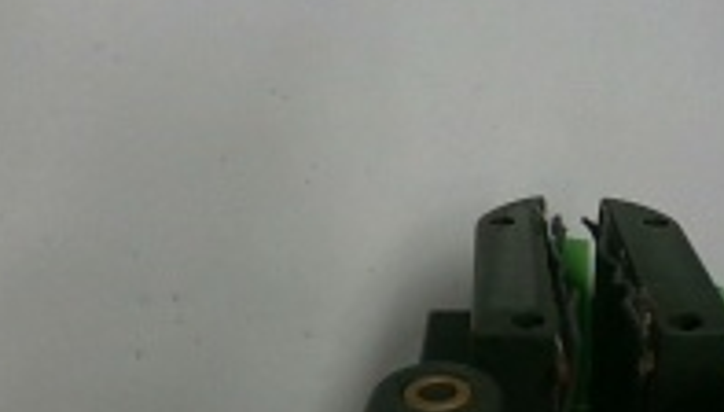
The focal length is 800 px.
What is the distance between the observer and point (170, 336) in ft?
0.350

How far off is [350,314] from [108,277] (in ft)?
0.103

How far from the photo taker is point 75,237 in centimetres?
11.2

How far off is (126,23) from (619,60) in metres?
0.077

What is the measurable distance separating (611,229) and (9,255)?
0.076 metres

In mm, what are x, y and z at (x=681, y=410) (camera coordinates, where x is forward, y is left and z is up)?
(70, -30, -19)

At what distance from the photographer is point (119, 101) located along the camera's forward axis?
0.122m

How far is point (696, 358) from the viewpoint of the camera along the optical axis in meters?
0.068

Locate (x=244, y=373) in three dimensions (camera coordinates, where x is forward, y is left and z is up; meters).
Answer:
(0.105, 0.015, -0.021)

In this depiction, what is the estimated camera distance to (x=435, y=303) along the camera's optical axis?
0.110m

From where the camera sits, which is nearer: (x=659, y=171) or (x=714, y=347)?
(x=714, y=347)

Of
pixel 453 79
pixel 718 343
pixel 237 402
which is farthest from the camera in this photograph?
pixel 453 79

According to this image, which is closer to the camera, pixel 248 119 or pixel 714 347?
pixel 714 347

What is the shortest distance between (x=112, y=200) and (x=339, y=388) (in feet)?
0.132

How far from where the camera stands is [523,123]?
123 millimetres

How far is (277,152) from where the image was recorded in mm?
119

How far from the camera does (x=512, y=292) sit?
0.078 meters

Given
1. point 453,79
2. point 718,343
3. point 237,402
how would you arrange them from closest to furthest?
1. point 718,343
2. point 237,402
3. point 453,79

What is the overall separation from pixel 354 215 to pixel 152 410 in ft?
0.120

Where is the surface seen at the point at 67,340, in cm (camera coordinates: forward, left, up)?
(10.6, 3.6, -1.7)

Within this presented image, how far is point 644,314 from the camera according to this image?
0.242ft

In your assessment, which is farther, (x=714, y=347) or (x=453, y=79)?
(x=453, y=79)

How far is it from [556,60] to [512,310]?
0.066m
